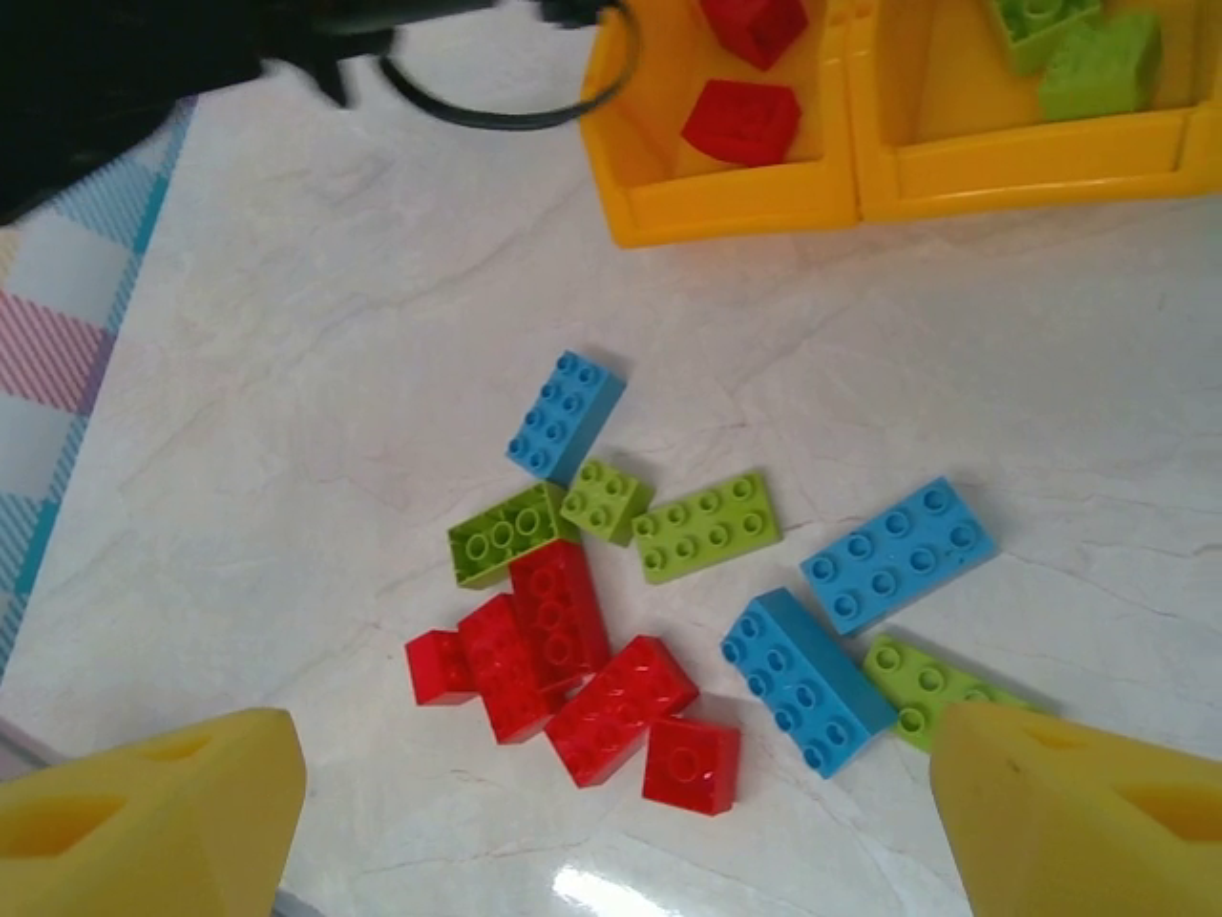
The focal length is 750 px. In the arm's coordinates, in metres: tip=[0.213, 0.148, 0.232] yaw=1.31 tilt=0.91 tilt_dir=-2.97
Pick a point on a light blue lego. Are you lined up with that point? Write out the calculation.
Light blue lego: at (554, 440)
Going straight down, the gripper lands at: (893, 733)
Error right in the picture ≈ -0.140 m
Error up in the picture ≈ 0.137 m
Picture right, in the arm's axes = (cos(yaw), sin(yaw)) = (cos(1.31), sin(1.31)) = (0.258, 0.966)
Picture up, in the arm's axes = (-sin(yaw), cos(yaw)) = (-0.966, 0.258)
Move = error right × picture right + error up × picture up = -0.140 × (0.258, 0.966) + 0.137 × (-0.966, 0.258) = (-0.168, -0.100) m
New position = tip + move = (0.213, 0.148) + (-0.168, -0.100) = (0.045, 0.048) m
Distance to move = √((-0.168)² + (-0.100)²) = 0.196 m
Lined up (within 0.02 m)? 0.196 ≥ 0.02, so no
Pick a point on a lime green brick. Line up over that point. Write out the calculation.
Lime green brick: at (919, 682)
Going straight down, the gripper lands at: (893, 733)
Error right in the picture ≈ 0.010 m
Error up in the picture ≈ 0.017 m
Picture right, in the arm's axes = (cos(yaw), sin(yaw)) = (cos(1.31), sin(1.31)) = (0.258, 0.966)
Picture up, in the arm's axes = (-sin(yaw), cos(yaw)) = (-0.966, 0.258)
Move = error right × picture right + error up × picture up = 0.010 × (0.258, 0.966) + 0.017 × (-0.966, 0.258) = (-0.014, 0.014) m
New position = tip + move = (0.213, 0.148) + (-0.014, 0.014) = (0.199, 0.162) m
Distance to move = √((-0.014)² + 0.014²) = 0.01980 m
Lined up to begin with (within 0.02 m)? 0.01980 < 0.02, so yes
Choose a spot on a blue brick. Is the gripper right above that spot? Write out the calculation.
Blue brick: at (829, 707)
Going straight down, the gripper lands at: (893, 733)
Error right in the picture ≈ -0.019 m
Error up in the picture ≈ 0.009 m
Picture right, in the arm's axes = (cos(yaw), sin(yaw)) = (cos(1.31), sin(1.31)) = (0.258, 0.966)
Picture up, in the arm's axes = (-sin(yaw), cos(yaw)) = (-0.966, 0.258)
Move = error right × picture right + error up × picture up = -0.019 × (0.258, 0.966) + 0.009 × (-0.966, 0.258) = (-0.014, -0.016) m
New position = tip + move = (0.213, 0.148) + (-0.014, -0.016) = (0.199, 0.132) m
Distance to move = √((-0.014)² + (-0.016)²) = 0.021 m
Lined up (within 0.02 m)? 0.021 ≥ 0.02, so no
